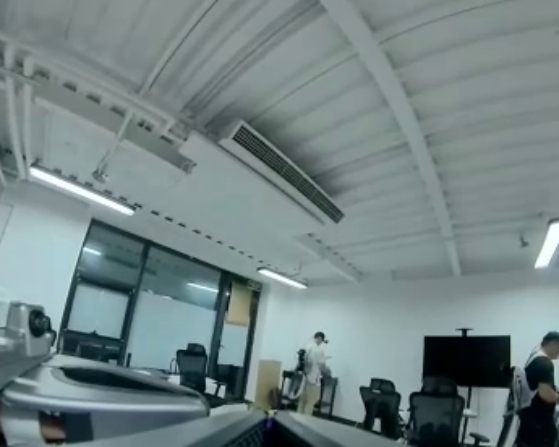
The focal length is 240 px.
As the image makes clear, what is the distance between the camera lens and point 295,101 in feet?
6.84

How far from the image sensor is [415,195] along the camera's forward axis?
265.9 cm

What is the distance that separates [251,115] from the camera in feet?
7.42

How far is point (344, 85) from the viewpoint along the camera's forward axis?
1878 mm

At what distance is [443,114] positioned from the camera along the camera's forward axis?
6.043ft

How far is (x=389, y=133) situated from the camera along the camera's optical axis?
2.15m

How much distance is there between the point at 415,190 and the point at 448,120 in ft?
2.96

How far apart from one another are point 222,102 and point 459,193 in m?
2.63

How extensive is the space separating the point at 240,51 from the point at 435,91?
1.54 metres

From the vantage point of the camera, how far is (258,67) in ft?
6.12

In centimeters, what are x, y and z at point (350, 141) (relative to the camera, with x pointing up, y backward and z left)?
(79.6, -231.6, -67.8)

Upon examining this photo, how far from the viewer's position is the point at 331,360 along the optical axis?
3.64m

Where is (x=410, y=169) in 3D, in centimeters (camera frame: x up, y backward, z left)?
(59.6, -240.9, -135.5)

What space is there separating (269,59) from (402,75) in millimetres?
1015

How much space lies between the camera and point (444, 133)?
1.97 metres

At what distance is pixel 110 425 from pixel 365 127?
2449mm

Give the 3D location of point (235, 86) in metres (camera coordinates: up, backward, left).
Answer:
(1.193, -2.031, 0.367)
